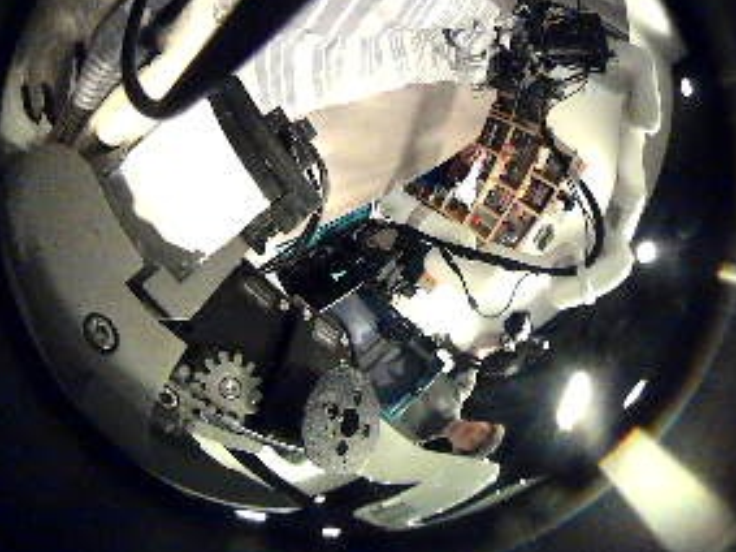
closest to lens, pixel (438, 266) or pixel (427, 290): pixel (438, 266)
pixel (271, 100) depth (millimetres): 111
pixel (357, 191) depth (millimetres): 348
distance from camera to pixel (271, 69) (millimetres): 86
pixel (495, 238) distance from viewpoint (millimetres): 2446
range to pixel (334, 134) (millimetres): 209
